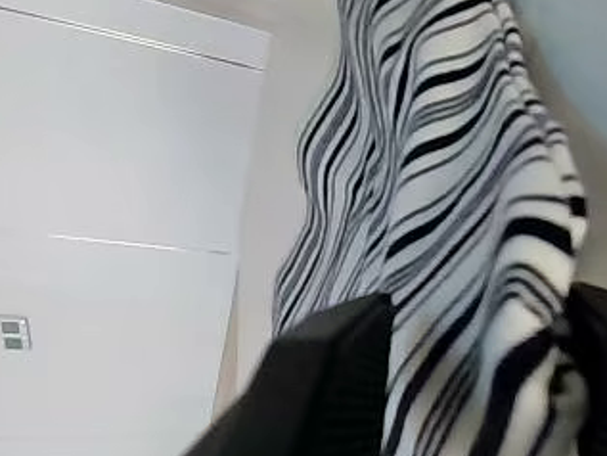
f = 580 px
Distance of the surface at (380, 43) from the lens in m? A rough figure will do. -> 0.19 m.
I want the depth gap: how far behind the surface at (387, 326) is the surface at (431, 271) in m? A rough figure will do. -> 0.04 m.
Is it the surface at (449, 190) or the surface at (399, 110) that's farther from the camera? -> The surface at (399, 110).
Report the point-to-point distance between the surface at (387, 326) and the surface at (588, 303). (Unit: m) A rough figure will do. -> 0.03 m.
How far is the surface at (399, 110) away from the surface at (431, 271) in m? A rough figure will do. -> 0.06 m.
